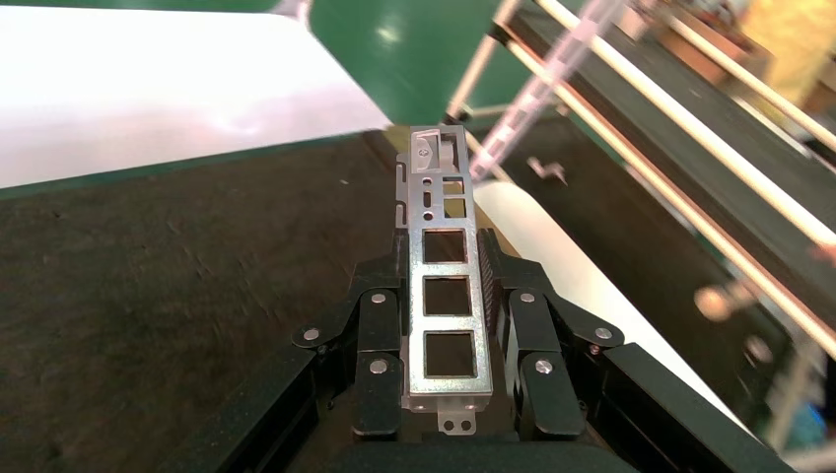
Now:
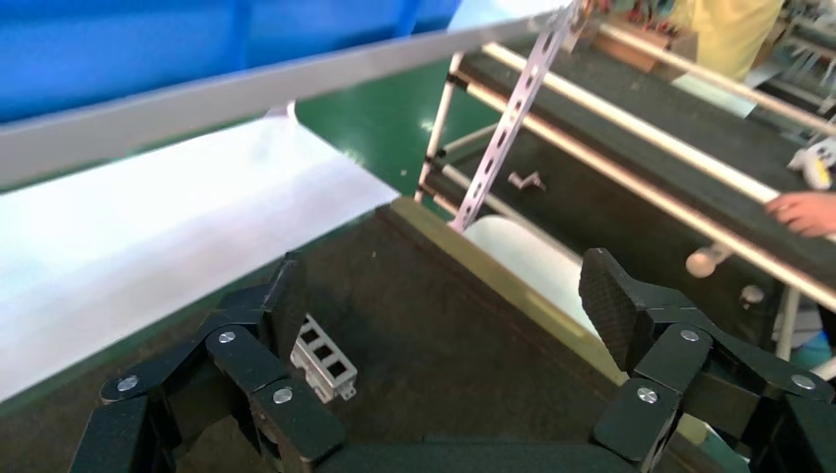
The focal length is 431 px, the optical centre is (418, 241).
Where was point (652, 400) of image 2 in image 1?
on the gripper
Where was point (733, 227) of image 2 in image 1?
[774, 269]
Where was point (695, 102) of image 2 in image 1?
[756, 128]
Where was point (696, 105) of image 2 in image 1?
[757, 131]
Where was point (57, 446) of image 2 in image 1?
out of view
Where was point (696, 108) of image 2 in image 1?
[756, 134]
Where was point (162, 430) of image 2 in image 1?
on the gripper
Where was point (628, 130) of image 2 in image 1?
[681, 133]
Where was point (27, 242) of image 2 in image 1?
out of view
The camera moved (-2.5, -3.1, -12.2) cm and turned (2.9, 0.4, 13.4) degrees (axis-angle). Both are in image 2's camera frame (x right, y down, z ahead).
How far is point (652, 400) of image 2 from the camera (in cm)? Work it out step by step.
Match in image 1: it moves with the camera, so can't triangulate
Depth by eye ≈ 8.1 cm
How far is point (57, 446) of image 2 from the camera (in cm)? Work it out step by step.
Match in image 1: out of view, so can't triangulate
Depth by eye ≈ 30.6 cm
